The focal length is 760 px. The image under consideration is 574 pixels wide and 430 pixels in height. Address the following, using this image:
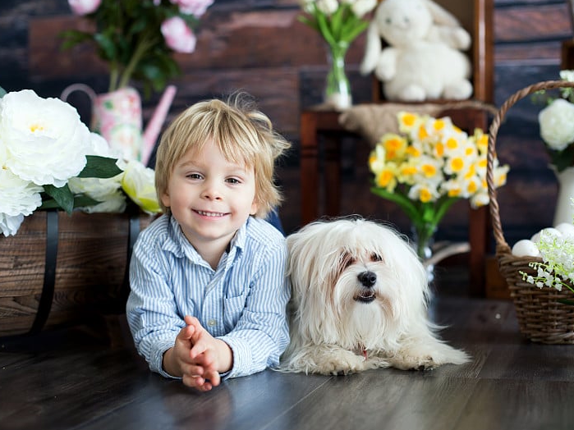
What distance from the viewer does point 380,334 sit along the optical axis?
1.40 m

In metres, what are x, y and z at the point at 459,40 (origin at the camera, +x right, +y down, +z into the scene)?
(0.57, -0.57, 2.50)

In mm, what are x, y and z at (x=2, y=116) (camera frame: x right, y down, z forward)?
(-518, -181, 1400)

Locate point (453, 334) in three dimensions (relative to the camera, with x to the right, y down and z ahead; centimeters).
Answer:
(39, 28, 176)

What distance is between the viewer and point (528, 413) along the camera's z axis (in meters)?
1.12

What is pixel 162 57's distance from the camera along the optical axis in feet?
9.15

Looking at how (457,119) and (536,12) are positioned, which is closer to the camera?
(457,119)

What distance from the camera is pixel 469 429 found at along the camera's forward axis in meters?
1.06

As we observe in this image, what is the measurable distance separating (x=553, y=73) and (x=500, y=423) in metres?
1.95

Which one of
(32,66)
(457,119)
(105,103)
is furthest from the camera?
(32,66)

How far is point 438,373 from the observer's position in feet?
4.49

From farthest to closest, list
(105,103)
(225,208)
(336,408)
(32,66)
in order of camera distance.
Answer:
1. (32,66)
2. (105,103)
3. (225,208)
4. (336,408)

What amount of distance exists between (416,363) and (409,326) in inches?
3.2

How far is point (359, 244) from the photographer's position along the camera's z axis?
1.37 metres

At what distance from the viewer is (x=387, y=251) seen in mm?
1379

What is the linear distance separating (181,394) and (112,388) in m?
0.14

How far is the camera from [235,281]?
1435 mm

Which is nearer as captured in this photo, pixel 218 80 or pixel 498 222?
pixel 498 222

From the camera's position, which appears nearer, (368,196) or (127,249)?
(127,249)

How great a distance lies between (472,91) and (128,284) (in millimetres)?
1377

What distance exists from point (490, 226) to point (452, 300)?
59 cm

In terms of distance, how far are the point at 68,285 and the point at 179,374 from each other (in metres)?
0.39

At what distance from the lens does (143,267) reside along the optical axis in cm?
144
